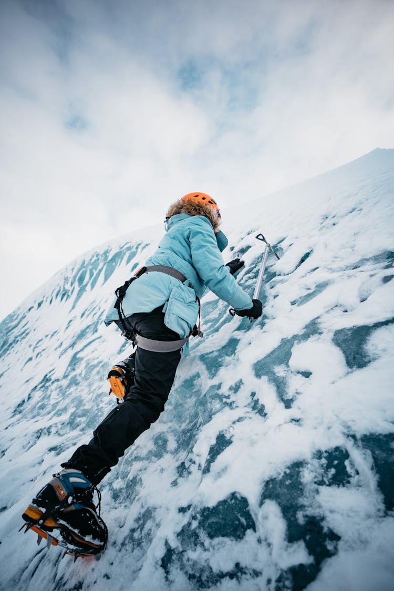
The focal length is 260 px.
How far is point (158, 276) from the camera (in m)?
1.102
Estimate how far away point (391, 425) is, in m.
0.684
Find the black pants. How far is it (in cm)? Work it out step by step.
Position in the image: (133, 403)
Edge pixels: (91, 481), (169, 329)
Span in pixels = √((169 - 91)² + (481 - 329)²) = 171 px
Physical span ≈ 61.5 cm
Distance = focal length · physical span / span in pixels = 260 · 61.5 / 171 = 93.5 cm
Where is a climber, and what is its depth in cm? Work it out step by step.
Position in the image: (149, 369)
Edge pixels: (58, 540), (217, 207)
Span in pixels = √((217 - 58)² + (540 - 207)²) = 369 px
Physical span ≈ 146.2 cm
Distance = focal length · physical span / span in pixels = 260 · 146.2 / 369 = 103.0 cm
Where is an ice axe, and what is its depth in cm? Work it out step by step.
Position in the image: (261, 269)
Edge pixels: (249, 321), (268, 242)
Span in pixels = √((268 - 249)² + (321 - 242)²) = 81 px
Physical span ≈ 46.3 cm
Distance = focal length · physical span / span in pixels = 260 · 46.3 / 81 = 148.6 cm
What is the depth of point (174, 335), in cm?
104.2
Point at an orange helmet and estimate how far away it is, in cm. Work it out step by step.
Position in the image: (203, 199)
Edge pixels: (188, 193), (218, 208)
Span in pixels = √((218 - 188)² + (208 - 193)²) = 34 px
Physical span ≈ 19.5 cm
Distance = focal length · physical span / span in pixels = 260 · 19.5 / 34 = 149.1 cm
